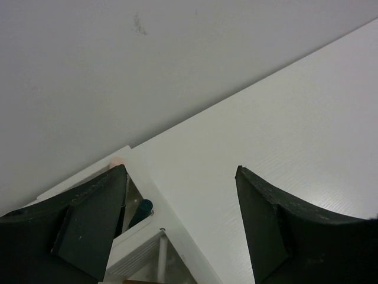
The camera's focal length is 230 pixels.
<question>Would you say the white slatted box seen at (155,202) is less than 4.2 cm from the gripper's fingertips? True or false?</question>
<answer>False</answer>
<question>Sideways adjustment for the dark stick seen at (142,211)?</question>
<answer>3.9 cm left</answer>
<question>How far forward must the end effector still travel before its fingertips draw even with the dark stick seen at (142,211)?</question>
<answer>0.9 cm</answer>
